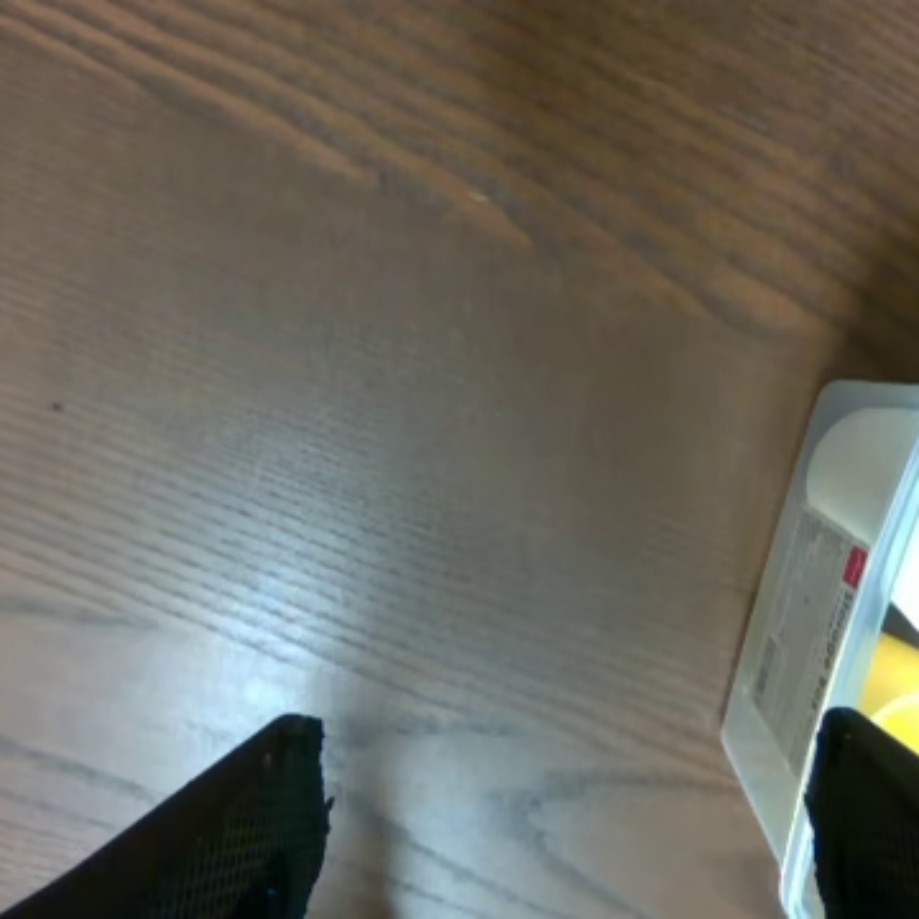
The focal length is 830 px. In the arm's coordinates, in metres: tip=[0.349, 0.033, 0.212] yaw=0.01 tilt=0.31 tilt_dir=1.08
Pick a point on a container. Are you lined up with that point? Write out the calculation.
Container: pixel (800, 629)
Where the gripper would land: (456, 442)
Gap right in the picture ≈ 0.119 m
Gap up in the picture ≈ -0.061 m
Picture right, in the arm's axes = (cos(yaw), sin(yaw)) = (cos(0.01), sin(0.01)) = (1.000, 0.010)
Picture up, in the arm's axes = (-sin(yaw), cos(yaw)) = (-0.010, 1.000)
Move = gap right · picture right + gap up · picture up = 0.119 · (1.000, 0.010) + (-0.061) · (-0.010, 1.000) = (0.120, -0.060) m
Goal = tip + move = (0.349, 0.033) + (0.120, -0.060) = (0.469, -0.027) m
Distance to move = √(0.120² + (-0.060)²) = 0.134 m
Lined up (within 0.02 m)? 0.134 ≥ 0.02, so no
